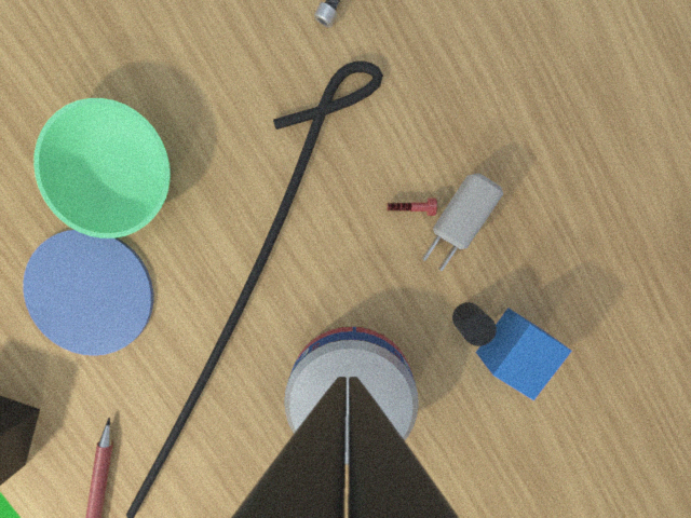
What is the true 3D distance from the plug at x=465, y=214 to the bolt at x=415, y=206?
3.2 cm.

what is distance of the plug at x=465, y=214 to the camera
24.9 cm.

how far is the bowl at x=102, y=167 from the can at x=348, y=360 in real life
20.3 cm.

camera to the bowl at x=102, y=167 distance pls
26.8 cm.

The can at x=348, y=360 or the surface at x=29, y=397, farther from camera?
The surface at x=29, y=397.

Give the depth of the coaster at x=87, y=292 relative to the camera.
28.1 cm.

Looking at this photo, what's the depth of the bolt at x=415, y=206?
26.2 cm.

